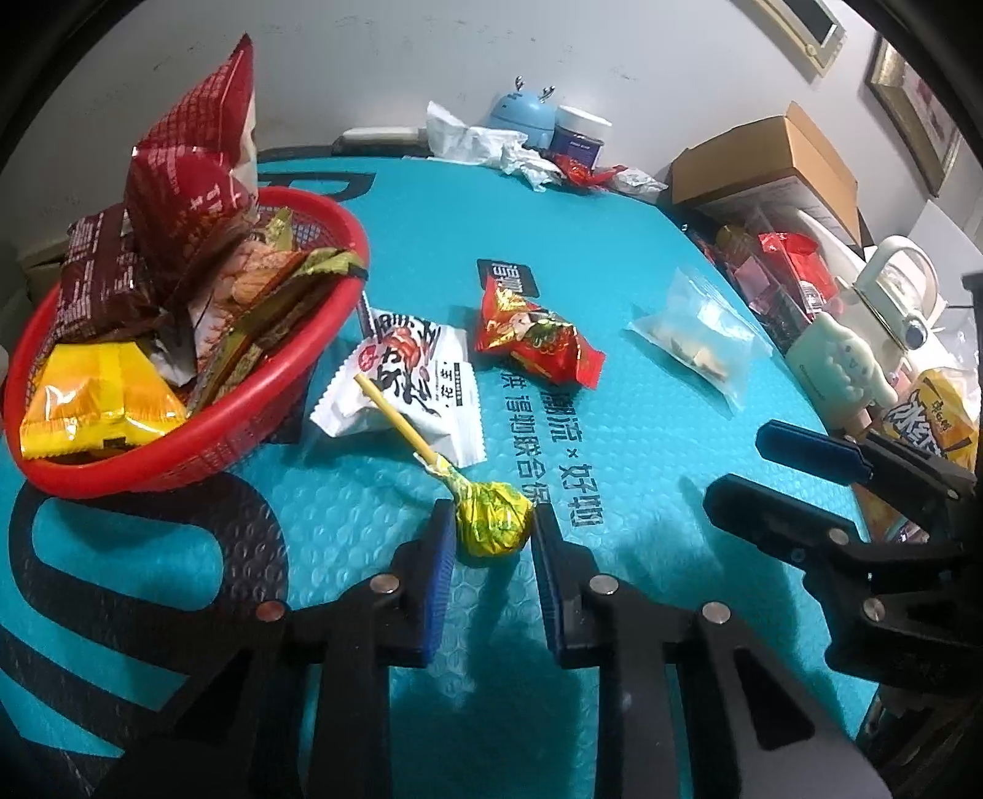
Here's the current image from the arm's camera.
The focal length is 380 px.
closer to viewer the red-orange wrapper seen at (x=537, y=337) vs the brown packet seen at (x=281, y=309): brown packet
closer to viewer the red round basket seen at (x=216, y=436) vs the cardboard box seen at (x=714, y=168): red round basket
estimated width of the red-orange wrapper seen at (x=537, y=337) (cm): 3
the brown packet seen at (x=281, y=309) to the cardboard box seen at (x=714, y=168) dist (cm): 54
